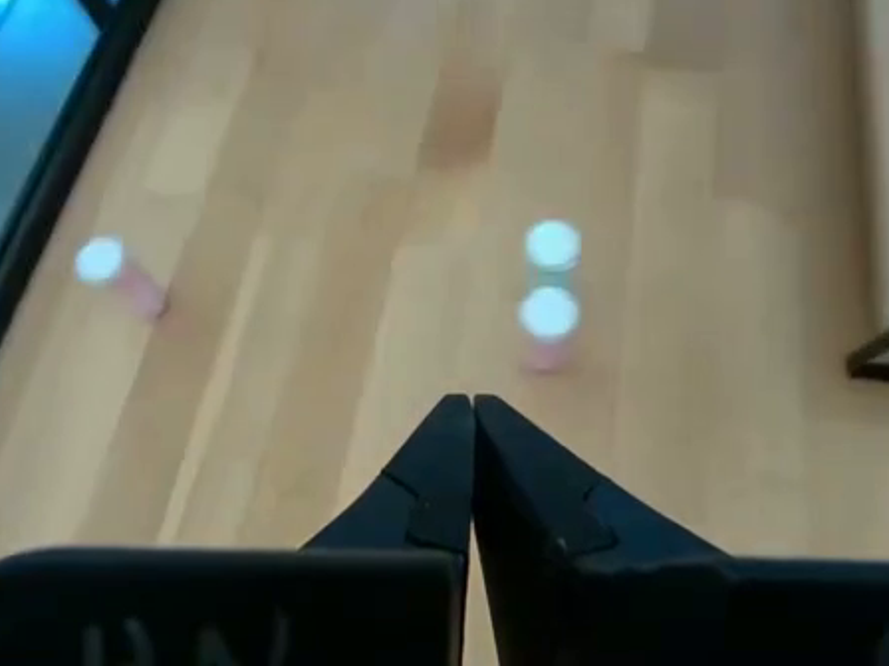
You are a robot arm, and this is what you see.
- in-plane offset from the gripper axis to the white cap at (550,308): 6 centimetres to the right, then 5 centimetres down
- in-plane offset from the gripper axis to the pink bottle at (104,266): 18 centimetres to the left, then 4 centimetres down
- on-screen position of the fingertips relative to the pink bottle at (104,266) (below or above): below
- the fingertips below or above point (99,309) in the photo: below
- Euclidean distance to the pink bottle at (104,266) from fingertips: 30 centimetres
